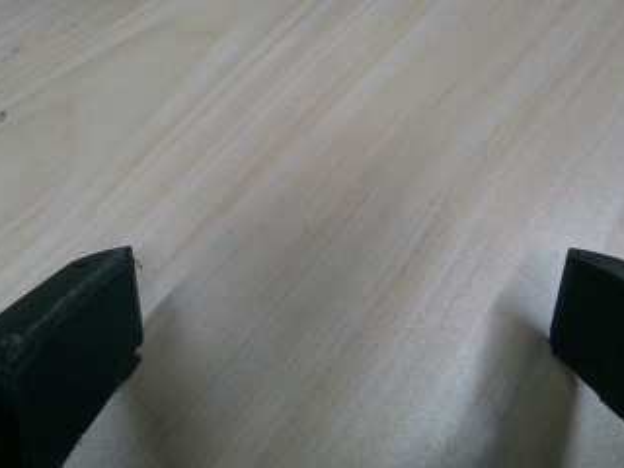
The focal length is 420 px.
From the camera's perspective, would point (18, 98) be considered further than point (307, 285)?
Yes

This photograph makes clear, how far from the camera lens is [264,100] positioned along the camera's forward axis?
0.446 feet

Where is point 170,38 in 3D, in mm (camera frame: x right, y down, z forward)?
(-50, -69, 148)

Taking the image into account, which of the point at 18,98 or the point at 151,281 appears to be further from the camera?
the point at 18,98

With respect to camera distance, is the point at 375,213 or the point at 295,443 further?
the point at 375,213

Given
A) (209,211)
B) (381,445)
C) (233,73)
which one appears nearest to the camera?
(381,445)

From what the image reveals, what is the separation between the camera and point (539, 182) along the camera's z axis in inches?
4.85

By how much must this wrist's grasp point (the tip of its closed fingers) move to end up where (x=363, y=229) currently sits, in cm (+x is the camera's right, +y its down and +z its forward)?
(0.6, -0.9, 0.3)

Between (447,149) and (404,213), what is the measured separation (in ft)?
0.087

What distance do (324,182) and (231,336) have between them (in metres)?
0.050

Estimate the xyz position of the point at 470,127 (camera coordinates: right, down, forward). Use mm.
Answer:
(49, -33, 132)

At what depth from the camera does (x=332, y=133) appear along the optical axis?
13.0cm

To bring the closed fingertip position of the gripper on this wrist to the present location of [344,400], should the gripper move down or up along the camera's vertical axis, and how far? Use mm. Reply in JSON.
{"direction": "down", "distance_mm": 31}

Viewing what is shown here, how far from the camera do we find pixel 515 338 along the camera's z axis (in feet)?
0.341

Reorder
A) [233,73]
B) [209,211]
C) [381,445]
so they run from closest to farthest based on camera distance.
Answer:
1. [381,445]
2. [209,211]
3. [233,73]

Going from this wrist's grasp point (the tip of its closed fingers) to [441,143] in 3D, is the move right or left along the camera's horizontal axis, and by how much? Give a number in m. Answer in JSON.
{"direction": "right", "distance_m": 0.031}

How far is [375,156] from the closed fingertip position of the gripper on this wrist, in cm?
3.5

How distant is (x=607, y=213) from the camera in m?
0.119

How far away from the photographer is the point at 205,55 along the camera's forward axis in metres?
0.144

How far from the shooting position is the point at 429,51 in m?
0.145

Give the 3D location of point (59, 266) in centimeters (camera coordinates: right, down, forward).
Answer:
(-6.7, 0.8, 11.0)

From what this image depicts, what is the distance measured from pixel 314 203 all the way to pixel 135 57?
8.4 centimetres

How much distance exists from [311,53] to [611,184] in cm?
10.2

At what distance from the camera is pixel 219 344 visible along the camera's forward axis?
10.3 cm

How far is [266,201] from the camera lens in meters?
0.120

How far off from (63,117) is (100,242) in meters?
0.048
